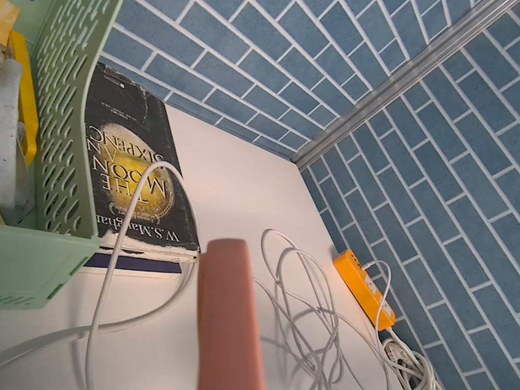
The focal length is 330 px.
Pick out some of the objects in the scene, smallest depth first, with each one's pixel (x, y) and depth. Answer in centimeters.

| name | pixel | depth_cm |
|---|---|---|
| dark blue book | [126, 266] | 29.7 |
| yellow plastic tool | [17, 44] | 30.6 |
| black book | [128, 129] | 35.7 |
| orange power strip | [361, 285] | 65.7 |

